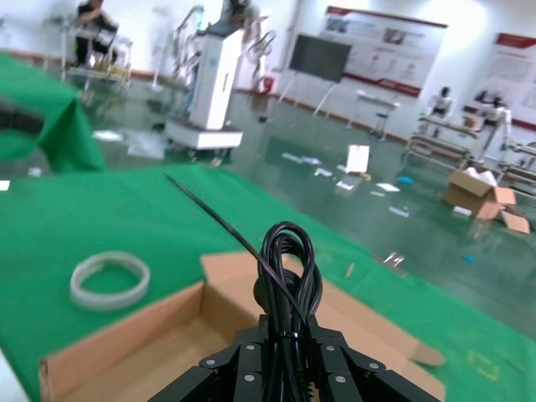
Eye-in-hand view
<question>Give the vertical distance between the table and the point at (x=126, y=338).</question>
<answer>Its height is 3.1 centimeters.</answer>
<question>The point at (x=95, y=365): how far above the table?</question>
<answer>It's 1.8 centimeters up.</answer>
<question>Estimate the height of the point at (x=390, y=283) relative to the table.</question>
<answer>It's 0.0 centimeters up.</answer>
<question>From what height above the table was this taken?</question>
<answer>The camera is at 30.9 centimeters.</answer>
